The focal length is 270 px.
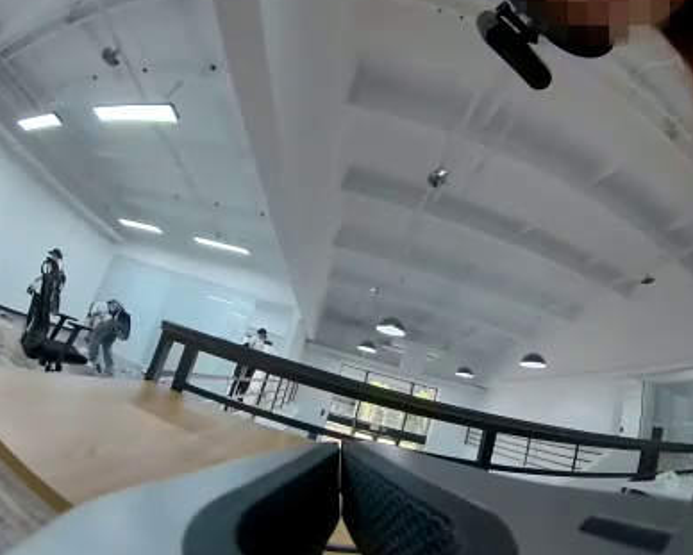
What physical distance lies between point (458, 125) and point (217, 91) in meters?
2.746

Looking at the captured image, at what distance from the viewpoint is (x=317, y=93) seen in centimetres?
180.7

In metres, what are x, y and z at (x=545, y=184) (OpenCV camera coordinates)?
(2.467, -1.219, 2.913)

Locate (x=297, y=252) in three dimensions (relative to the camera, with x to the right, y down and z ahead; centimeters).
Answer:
(-55.9, -29.1, 305.9)

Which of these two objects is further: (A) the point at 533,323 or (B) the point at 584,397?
(A) the point at 533,323

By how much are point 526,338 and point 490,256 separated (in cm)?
301.3

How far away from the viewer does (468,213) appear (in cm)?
393.5

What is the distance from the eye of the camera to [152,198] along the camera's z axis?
5213 mm

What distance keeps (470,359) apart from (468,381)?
571 mm

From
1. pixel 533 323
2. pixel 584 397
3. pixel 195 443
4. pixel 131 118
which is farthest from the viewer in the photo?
pixel 533 323

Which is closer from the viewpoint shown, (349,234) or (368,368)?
(349,234)

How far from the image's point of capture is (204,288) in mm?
5840

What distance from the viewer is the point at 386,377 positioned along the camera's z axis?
6.368 meters

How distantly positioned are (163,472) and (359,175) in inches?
158.48

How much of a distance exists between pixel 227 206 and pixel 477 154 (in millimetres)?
4432

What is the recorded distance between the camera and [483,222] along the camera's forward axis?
12.840 feet

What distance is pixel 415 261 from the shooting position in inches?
206.52

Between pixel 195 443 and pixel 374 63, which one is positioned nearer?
pixel 195 443

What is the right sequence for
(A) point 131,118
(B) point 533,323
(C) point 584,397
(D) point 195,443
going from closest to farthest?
(D) point 195,443 → (A) point 131,118 → (C) point 584,397 → (B) point 533,323

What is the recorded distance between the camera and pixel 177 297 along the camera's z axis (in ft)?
18.408

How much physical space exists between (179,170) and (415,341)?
638.6 cm

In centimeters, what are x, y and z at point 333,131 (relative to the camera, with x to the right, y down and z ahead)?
(-12.9, -148.7, 260.5)

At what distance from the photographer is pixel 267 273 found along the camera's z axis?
20.592 ft
